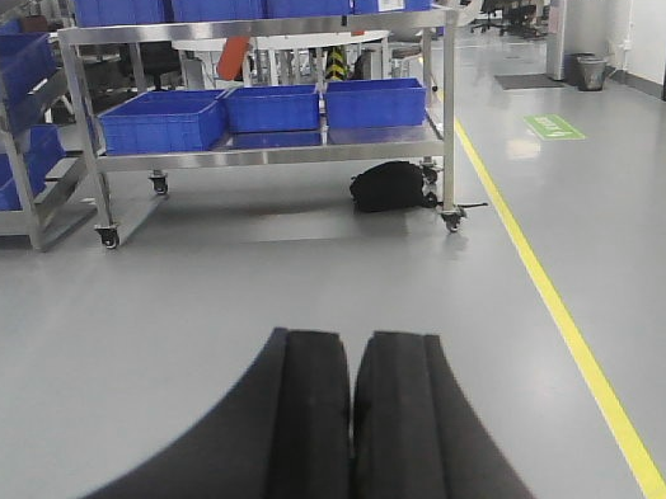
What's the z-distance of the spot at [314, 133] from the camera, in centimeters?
Maybe 278 cm.

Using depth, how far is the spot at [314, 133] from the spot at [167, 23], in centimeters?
Around 75 cm.

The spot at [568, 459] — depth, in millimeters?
1388 mm.

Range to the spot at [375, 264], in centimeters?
Maybe 231 cm.

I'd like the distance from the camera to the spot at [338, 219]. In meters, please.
About 2.75 m from the camera.

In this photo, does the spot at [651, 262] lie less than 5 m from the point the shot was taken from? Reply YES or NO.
YES

